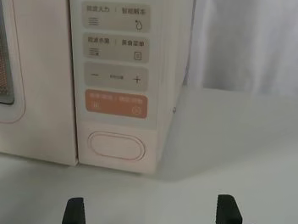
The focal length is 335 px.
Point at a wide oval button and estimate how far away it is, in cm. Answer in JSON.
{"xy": [117, 145], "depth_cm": 32.4}
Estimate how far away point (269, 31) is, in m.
0.579
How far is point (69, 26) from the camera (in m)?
0.286
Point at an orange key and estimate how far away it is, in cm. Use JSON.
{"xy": [117, 103], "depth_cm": 30.5}
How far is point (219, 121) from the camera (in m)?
0.458
